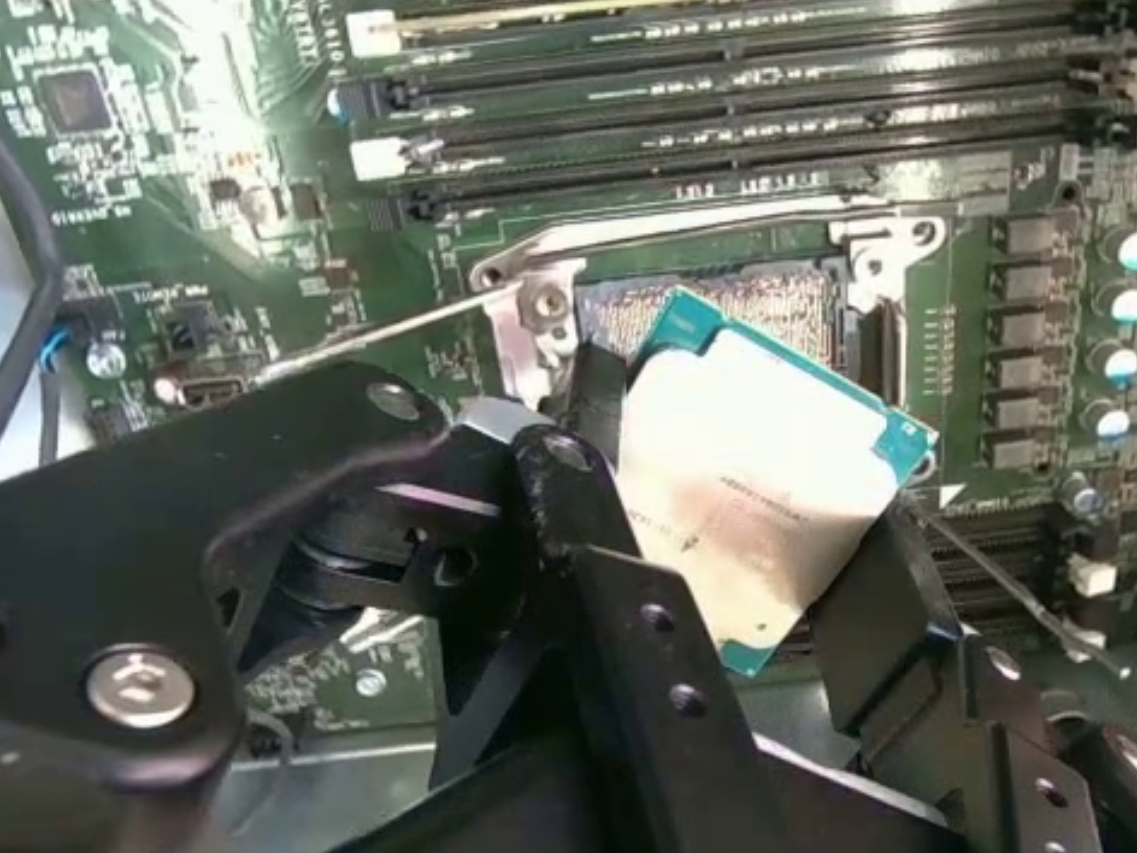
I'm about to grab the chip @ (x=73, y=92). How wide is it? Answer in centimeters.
1.2 centimeters, roughly.
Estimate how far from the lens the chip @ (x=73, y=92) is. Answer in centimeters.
That's 18.6 centimeters.
